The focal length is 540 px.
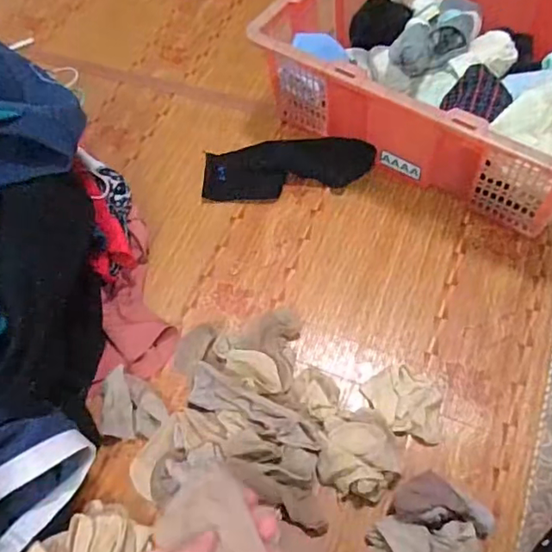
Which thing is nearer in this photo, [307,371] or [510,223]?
[307,371]

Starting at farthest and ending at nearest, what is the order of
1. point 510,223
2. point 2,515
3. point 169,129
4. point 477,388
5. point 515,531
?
point 169,129 → point 510,223 → point 477,388 → point 515,531 → point 2,515

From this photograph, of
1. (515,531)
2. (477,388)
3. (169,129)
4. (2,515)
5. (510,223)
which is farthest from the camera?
(169,129)

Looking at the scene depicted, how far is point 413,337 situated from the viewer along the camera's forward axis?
2.132ft

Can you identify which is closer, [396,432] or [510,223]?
[396,432]

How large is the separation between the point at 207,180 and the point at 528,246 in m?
0.442

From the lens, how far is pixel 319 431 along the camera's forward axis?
56.4cm

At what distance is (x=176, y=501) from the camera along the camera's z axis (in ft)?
1.480

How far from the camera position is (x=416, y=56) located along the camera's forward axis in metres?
0.747

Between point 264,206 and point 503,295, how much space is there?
330mm

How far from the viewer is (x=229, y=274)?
0.704 meters

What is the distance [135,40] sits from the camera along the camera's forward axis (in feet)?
3.074

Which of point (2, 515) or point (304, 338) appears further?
point (304, 338)

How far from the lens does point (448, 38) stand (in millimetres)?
747

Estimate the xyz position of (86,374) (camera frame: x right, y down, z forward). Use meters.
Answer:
(-0.217, 0.112, 0.616)

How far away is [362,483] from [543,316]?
0.305 m

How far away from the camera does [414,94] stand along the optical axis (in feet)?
2.614

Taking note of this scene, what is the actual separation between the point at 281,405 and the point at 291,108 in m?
0.426

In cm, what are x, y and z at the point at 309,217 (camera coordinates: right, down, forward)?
(4.6, -8.0, 73.8)

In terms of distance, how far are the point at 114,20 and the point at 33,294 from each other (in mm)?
643

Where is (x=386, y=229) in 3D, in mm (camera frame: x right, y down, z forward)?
(147, -62, 722)

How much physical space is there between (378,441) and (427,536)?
9.7cm

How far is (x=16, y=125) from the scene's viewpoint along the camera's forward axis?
1.843 feet
